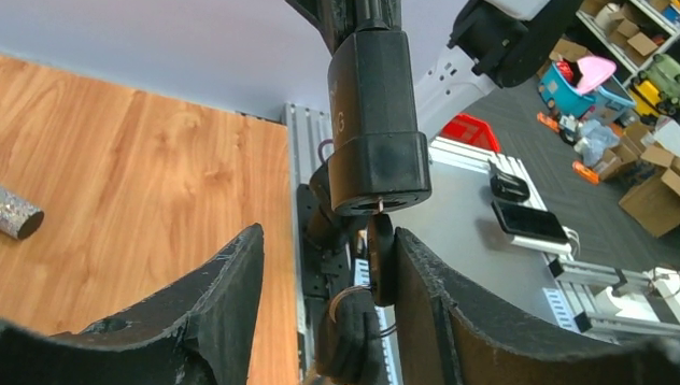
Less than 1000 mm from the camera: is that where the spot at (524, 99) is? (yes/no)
no
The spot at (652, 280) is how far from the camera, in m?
0.940 m
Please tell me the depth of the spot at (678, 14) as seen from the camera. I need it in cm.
387.0 cm
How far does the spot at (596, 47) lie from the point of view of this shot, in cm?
429.3 cm
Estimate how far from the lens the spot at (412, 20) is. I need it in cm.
78.6 cm
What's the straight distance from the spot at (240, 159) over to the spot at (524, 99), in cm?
342.9 cm
